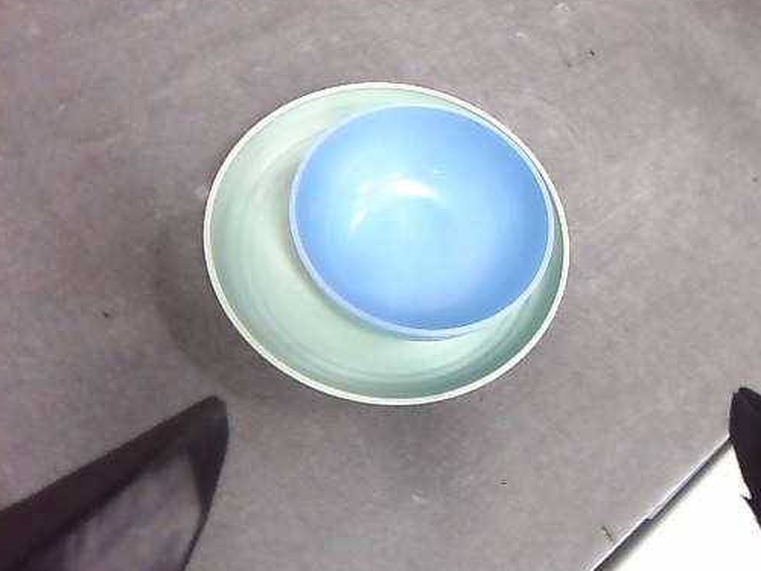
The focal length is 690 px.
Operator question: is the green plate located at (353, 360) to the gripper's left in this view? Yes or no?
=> Yes
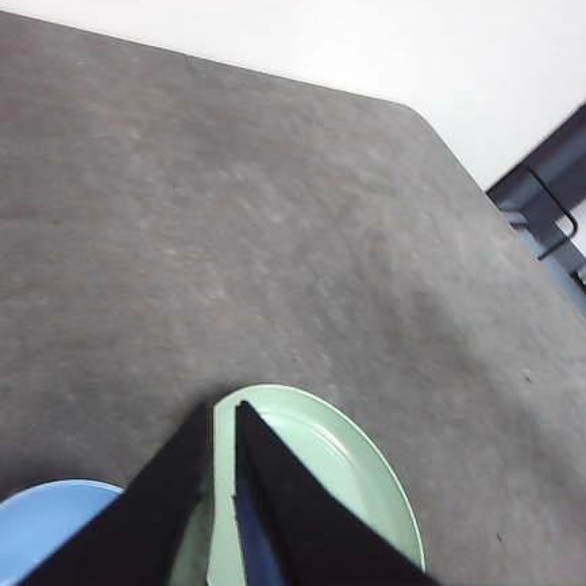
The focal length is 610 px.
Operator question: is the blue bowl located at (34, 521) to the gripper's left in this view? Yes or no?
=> Yes
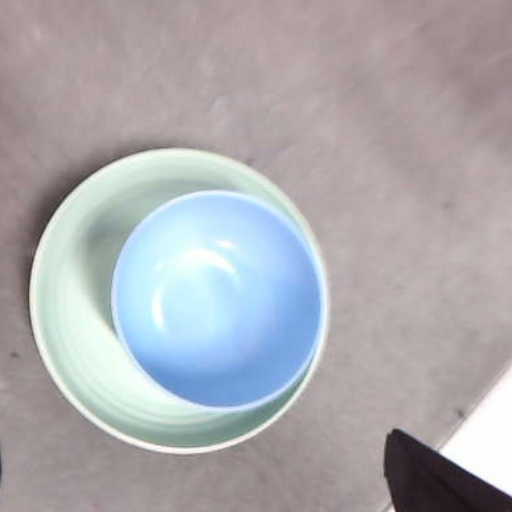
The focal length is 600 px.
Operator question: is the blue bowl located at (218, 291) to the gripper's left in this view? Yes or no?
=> No
